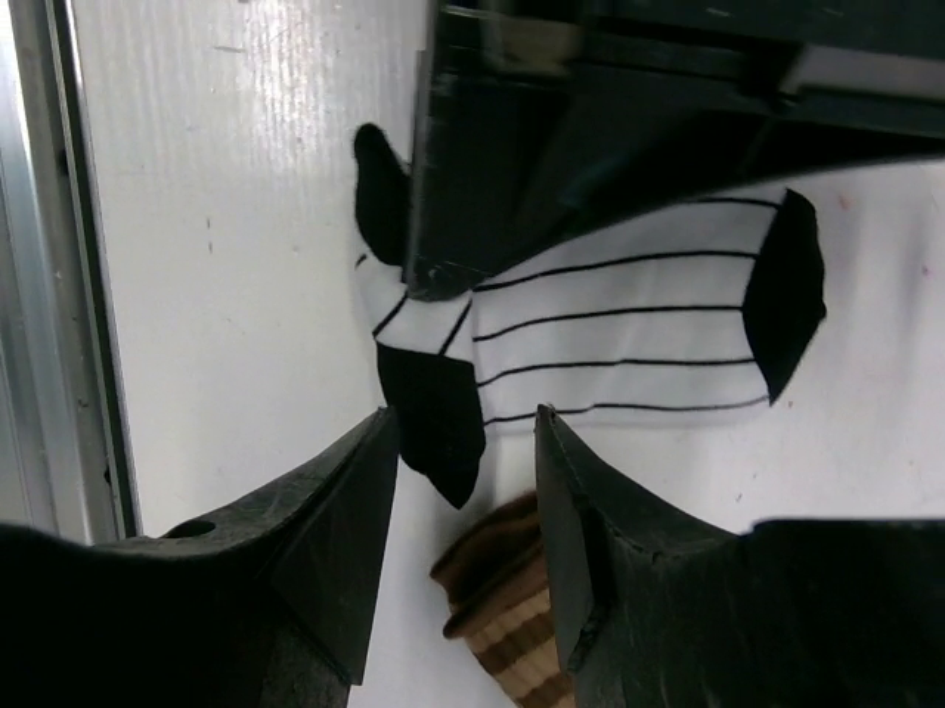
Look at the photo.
Q1. In a coordinate system for this image where y increases upward, would the white sock seen at (635,317) get a lower y value than the brown sock seen at (502,605)?
A1. no

Q2. Is the horizontal gap from the white sock seen at (635,317) to the left edge bigger than half the image width?
A2. yes

Q3. If the goal is to get the white sock seen at (635,317) nearer the photo's vertical midline, should I tap its right or left side?
A3. right

